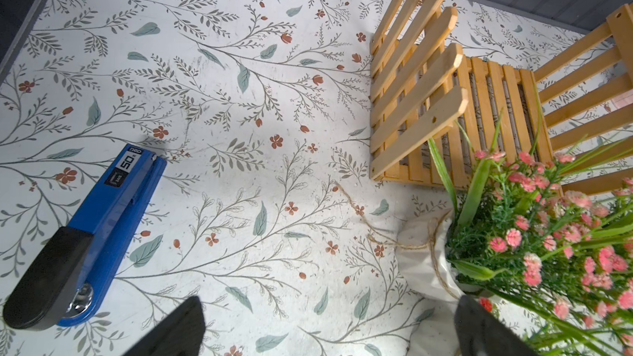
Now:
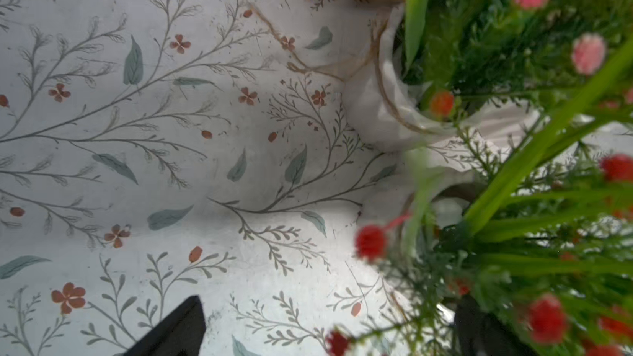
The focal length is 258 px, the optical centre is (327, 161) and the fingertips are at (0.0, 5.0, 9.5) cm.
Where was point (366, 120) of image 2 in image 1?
[419, 280]
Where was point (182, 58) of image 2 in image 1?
[291, 218]
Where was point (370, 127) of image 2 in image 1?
[422, 285]
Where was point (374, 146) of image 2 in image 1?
[418, 292]
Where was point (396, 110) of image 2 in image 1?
[446, 285]
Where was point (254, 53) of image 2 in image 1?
[337, 216]
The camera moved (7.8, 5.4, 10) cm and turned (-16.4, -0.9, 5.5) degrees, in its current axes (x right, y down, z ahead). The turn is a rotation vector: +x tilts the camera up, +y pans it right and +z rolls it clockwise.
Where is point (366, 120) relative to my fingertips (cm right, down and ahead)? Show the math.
Match in image 1: (419, 280)
Lens distortion: small, but non-square pixels can throw off triangulation
Depth ≈ 18.3 cm
Right of the camera = (x - centre x) · depth / focal length = (366 - 327) · 18.3 / 258 = 2.8 cm
Down from the camera = (y - centre y) · depth / focal length = (120 - 161) · 18.3 / 258 = -2.9 cm
From the fingertips = (right, down, depth) - fingertips = (2.8, -2.9, 18.3) - (0.0, 5.0, 9.5) = (2.8, -7.9, 8.8) cm
Would closing now pinch that exact spot? no
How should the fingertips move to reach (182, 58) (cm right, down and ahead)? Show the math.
Match in image 1: (291, 218)
Lens distortion: small
Corrected for the turn = (291, 218) rotated by (16.4, 0.9, -5.5) degrees = (298, 146)
Shift in x = 298 - 182 = 116 px
Pixels from centre = 298 - 327 = -29 px
Depth = (focal length · move right - pixels from centre · move ahead) / shift = (258 · 7.8 - (-29) · 10) / 116 = (2012.4 - (-290)) / 116 = 2302.4 / 116 = 19.8 cm
Right of the camera ≈ -11.2 cm
Down from the camera ≈ -7.5 cm
From the fingertips = (right, down, depth) - fingertips = (-11.2, -7.5, 19.8) - (0.0, 5.0, 9.5) = (-11.2, -12.5, 10.3) cm
Would closing now pinch that exact spot? no
